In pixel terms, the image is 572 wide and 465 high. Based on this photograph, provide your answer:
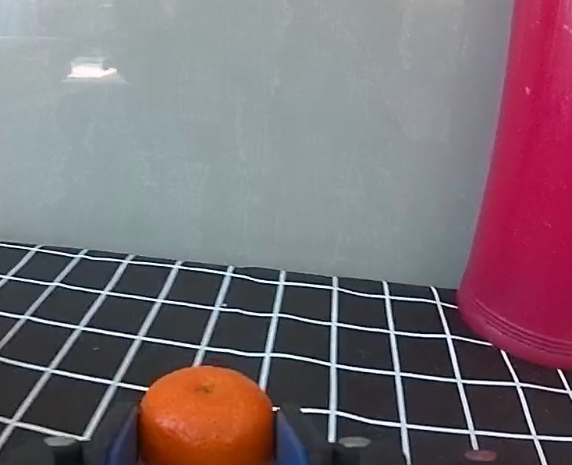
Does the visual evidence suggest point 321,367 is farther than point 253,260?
No

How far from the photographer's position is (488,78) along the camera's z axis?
41.7 cm

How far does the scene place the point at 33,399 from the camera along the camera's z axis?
10.75 inches

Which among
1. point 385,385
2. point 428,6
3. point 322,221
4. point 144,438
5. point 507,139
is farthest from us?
point 322,221

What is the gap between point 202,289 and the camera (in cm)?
40.2

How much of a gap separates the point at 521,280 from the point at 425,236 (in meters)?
0.114

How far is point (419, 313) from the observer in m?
0.404

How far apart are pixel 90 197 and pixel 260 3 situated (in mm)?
212

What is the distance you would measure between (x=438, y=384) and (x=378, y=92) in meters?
0.218

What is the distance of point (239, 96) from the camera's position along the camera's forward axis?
43.4cm

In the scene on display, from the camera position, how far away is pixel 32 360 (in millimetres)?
302

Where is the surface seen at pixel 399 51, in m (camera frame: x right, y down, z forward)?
(0.087, -0.135, 0.416)

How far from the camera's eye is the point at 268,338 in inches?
13.92

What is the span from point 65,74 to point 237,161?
0.513 feet

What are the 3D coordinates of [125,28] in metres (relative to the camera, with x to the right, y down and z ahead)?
(-0.120, -0.160, 0.420)

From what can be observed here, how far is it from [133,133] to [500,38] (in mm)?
297

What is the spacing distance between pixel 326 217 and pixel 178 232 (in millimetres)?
122

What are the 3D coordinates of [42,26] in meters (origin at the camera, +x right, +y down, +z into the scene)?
(-0.191, -0.171, 0.420)

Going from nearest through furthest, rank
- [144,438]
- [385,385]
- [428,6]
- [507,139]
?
[144,438]
[385,385]
[507,139]
[428,6]

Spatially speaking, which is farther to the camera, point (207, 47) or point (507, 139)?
point (207, 47)

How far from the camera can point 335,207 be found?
1.506 feet

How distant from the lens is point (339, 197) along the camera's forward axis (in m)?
0.457

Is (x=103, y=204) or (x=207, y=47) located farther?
(x=103, y=204)
